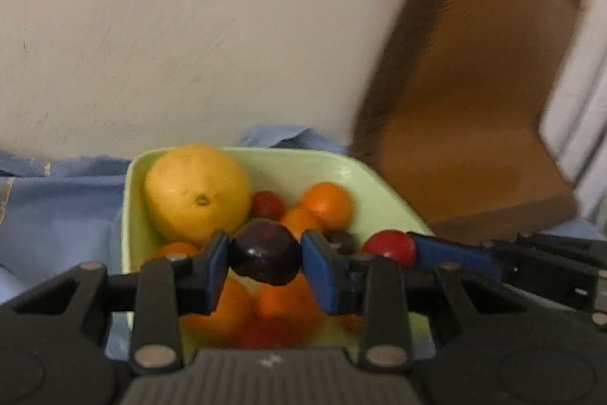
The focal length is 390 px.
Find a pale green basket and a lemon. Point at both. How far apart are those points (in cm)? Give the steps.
Pale green basket: at (288, 172), depth ≈ 28.8 cm
Lemon: at (198, 191), depth ≈ 21.2 cm
Gap across the image ≈ 5.3 cm
Depth gap = 28.8 − 21.2 = 7.6 cm
Total distance = √(gap across the image² + depth gap²) = √(5.3² + 7.6²) = 9.3 cm
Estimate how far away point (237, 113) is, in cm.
31.1
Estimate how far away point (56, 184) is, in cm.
24.4
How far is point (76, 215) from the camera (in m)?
0.24
